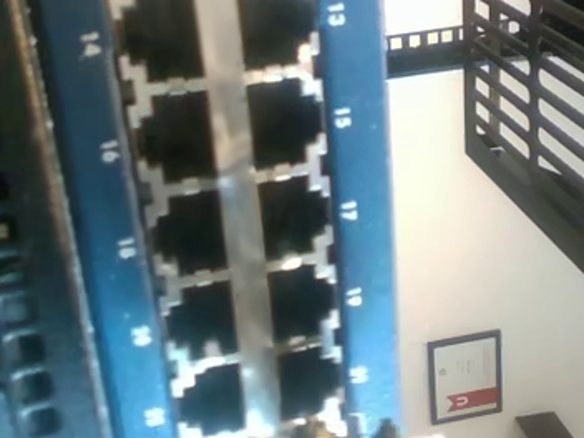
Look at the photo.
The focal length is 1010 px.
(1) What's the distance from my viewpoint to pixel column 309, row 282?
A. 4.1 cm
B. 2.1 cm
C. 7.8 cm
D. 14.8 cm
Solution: D. 14.8 cm
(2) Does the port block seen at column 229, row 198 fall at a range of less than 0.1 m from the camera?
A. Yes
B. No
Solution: B. No
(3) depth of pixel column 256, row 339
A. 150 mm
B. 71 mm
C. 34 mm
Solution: A. 150 mm
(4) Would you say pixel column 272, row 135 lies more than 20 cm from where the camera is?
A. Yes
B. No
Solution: B. No
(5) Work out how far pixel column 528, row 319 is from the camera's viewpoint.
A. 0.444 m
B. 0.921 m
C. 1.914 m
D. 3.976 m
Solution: D. 3.976 m
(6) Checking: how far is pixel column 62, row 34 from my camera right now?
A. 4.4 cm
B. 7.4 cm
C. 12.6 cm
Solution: C. 12.6 cm
